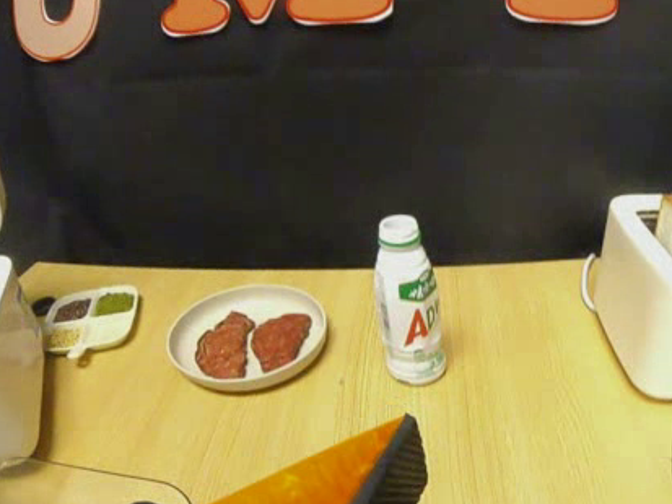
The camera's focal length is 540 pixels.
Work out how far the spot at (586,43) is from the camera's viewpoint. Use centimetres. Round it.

58 centimetres

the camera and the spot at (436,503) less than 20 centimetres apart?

no

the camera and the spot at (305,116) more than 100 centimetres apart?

no

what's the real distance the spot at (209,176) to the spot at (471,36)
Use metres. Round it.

0.47 metres

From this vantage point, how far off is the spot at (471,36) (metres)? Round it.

0.61 metres

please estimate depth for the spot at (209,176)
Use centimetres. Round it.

83 centimetres

